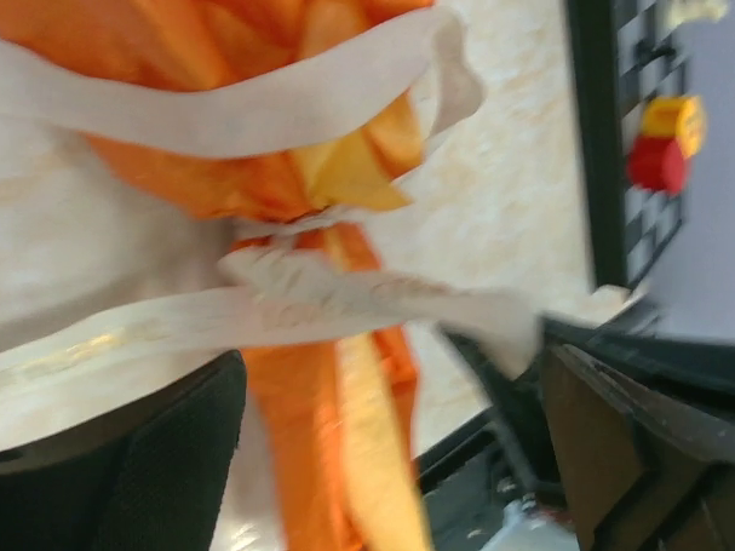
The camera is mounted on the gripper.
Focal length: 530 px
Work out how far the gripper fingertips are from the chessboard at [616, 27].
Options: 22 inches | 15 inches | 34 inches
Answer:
15 inches
